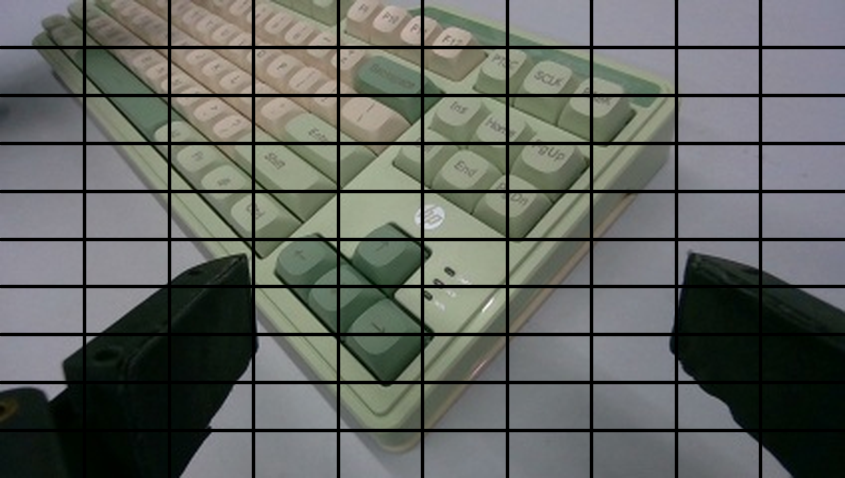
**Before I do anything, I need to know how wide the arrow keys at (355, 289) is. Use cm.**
1.6 centimetres

